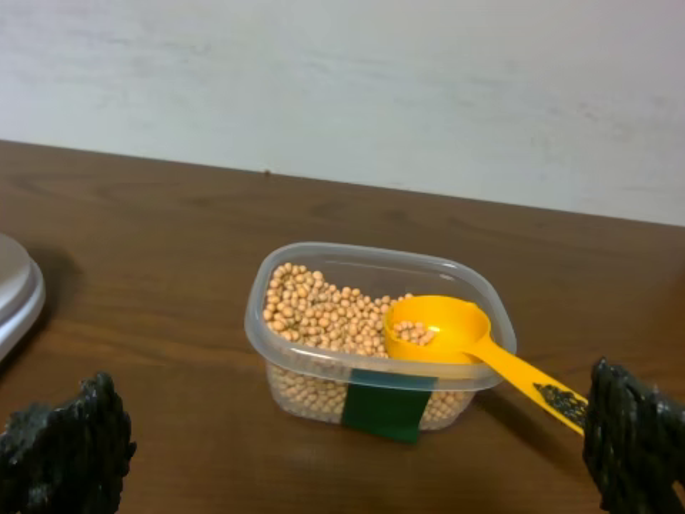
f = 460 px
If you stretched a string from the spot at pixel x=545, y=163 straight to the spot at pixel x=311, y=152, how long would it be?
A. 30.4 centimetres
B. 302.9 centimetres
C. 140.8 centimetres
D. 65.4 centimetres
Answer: A.
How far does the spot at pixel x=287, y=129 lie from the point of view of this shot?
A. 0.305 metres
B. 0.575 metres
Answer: B.
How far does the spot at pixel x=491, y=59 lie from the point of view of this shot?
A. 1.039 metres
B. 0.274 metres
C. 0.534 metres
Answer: C.
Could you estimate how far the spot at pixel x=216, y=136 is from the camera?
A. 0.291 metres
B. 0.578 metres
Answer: B.
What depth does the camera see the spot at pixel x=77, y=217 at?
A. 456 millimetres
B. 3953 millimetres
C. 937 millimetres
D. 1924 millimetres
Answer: A.
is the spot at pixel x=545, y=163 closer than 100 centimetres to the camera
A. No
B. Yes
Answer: B.
